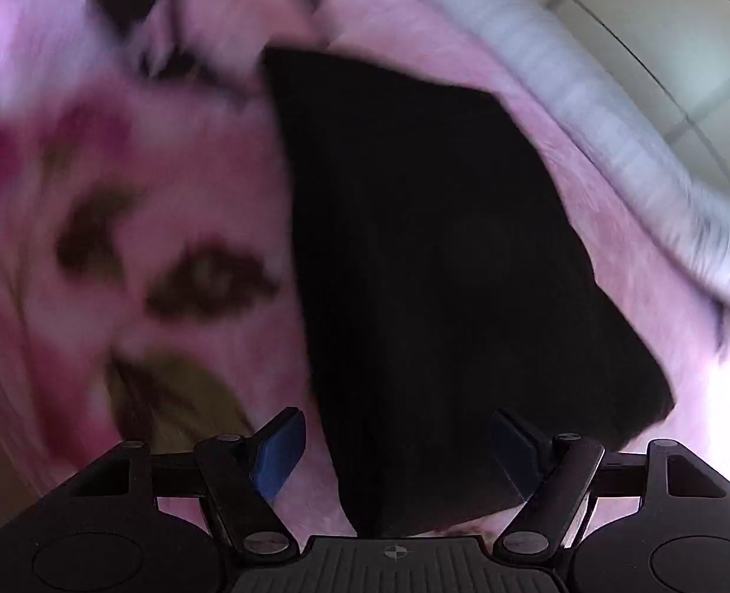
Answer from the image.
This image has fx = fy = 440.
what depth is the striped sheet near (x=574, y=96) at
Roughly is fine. about 64 centimetres
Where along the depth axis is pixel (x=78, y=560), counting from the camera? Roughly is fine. about 5 centimetres
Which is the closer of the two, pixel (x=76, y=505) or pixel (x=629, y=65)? pixel (x=76, y=505)
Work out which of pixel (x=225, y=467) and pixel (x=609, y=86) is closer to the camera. pixel (x=225, y=467)
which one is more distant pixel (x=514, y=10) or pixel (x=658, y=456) pixel (x=514, y=10)
